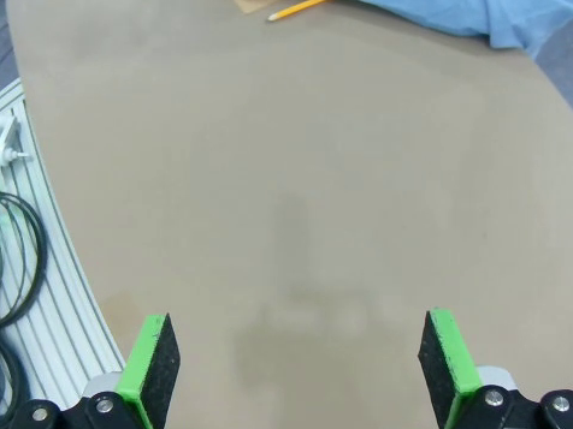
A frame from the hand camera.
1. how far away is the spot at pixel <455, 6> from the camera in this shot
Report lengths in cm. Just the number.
43.3
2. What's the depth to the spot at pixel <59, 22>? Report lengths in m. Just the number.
0.545
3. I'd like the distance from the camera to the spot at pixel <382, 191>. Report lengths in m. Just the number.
0.445
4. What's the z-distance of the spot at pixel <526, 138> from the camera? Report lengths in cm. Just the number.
44.7
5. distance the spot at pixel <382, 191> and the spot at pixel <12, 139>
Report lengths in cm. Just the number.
62.3
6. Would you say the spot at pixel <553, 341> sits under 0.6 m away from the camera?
yes
